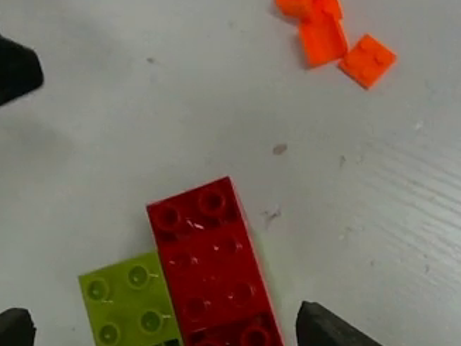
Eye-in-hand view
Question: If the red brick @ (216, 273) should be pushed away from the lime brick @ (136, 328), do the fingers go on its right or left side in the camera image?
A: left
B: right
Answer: A

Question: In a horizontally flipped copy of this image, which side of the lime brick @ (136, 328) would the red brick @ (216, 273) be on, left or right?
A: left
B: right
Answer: A

